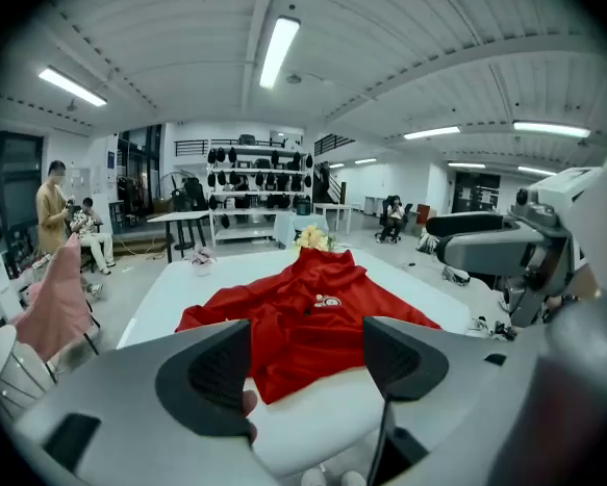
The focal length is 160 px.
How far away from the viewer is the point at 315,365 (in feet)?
0.631

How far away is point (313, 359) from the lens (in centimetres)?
19.9

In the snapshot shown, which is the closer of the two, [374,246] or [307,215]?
[307,215]

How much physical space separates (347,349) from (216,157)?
3134 millimetres

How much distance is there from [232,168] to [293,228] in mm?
1650

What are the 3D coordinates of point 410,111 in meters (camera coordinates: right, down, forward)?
(2.057, -2.564, 2.114)

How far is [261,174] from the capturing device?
2.754m

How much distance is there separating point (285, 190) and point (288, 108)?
6.065 ft

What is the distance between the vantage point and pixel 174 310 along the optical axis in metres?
0.294

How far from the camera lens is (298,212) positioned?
8.363 ft

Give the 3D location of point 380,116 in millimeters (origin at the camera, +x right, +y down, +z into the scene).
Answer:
(1620, -2727, 2575)

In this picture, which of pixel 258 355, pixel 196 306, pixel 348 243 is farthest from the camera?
pixel 348 243

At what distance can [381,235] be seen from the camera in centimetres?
355.9

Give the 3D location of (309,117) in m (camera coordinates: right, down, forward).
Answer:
(0.120, -2.948, 3.073)

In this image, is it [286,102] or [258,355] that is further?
[286,102]

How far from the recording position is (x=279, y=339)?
0.624 ft

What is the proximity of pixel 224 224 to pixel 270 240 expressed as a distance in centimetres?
96.1

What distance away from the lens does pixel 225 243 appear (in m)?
3.008

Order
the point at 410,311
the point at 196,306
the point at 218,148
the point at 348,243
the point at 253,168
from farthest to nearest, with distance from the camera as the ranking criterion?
the point at 348,243, the point at 253,168, the point at 218,148, the point at 410,311, the point at 196,306

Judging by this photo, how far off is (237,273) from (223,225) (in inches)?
104.15

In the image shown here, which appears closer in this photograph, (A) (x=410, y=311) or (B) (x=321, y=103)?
(A) (x=410, y=311)

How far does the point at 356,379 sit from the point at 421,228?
202.54 inches

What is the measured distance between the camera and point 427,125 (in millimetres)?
2400
